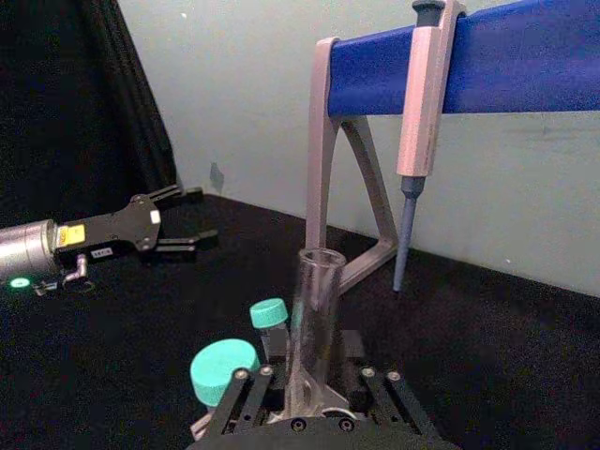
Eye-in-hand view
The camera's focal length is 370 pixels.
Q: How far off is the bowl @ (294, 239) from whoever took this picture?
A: There isn't a bowl in this view.
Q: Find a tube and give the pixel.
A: (314, 320)
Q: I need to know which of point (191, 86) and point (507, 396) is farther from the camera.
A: Point (191, 86)
